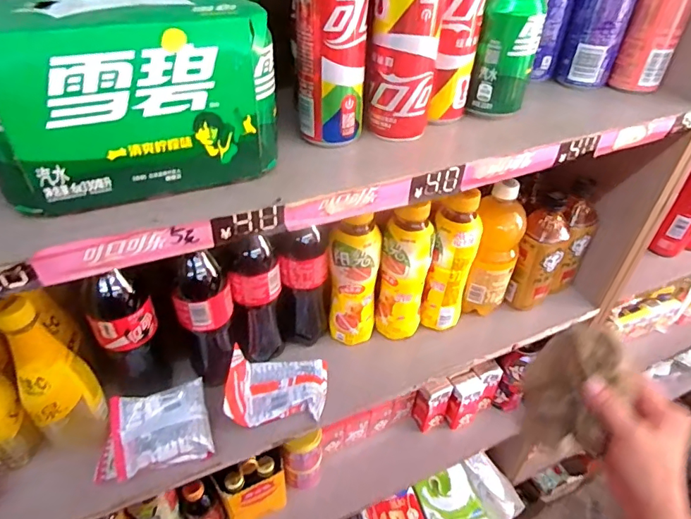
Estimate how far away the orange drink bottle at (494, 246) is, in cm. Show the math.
Opposite edges: (507, 179), (485, 315)
Physical span ~ 19.2 cm
Span in the image = sqrt((507 - 485)**2 + (315 - 179)**2) = 138 px
Focal length ~ 460 px
Distance = focal length * physical span / span in the image = 460 * 19.2 / 138 = 64.0 cm
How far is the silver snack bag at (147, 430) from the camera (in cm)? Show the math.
Opposite edges: (93, 477), (215, 450)
Physical span ~ 13.9 cm
Span in the image = sqrt((215 - 93)**2 + (477 - 450)**2) = 125 px
Distance = focal length * physical span / span in the image = 460 * 13.9 / 125 = 51.2 cm
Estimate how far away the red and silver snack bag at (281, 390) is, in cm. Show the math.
Opposite edges: (223, 386), (327, 386)
Physical span ~ 12.8 cm
Span in the image = 327 - 223 = 104 px
Distance = focal length * physical span / span in the image = 460 * 12.8 / 104 = 56.6 cm
